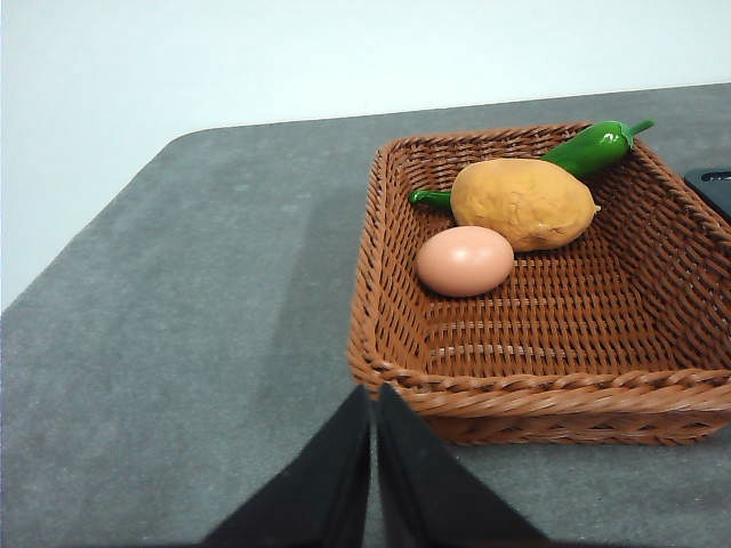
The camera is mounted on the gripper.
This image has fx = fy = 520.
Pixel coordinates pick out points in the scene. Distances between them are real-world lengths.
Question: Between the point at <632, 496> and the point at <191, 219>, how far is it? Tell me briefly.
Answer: The distance is about 406 millimeters.

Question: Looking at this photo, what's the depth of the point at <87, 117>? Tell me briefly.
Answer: That's 696 millimeters.

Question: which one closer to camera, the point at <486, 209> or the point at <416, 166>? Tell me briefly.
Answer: Closer: the point at <486, 209>

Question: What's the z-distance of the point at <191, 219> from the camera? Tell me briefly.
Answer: 479 millimeters from the camera.

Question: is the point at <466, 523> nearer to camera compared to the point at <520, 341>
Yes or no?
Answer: yes

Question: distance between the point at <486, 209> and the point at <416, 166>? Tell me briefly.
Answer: 112 millimeters or so.

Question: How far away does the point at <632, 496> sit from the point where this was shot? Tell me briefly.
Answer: Depth: 219 millimeters.

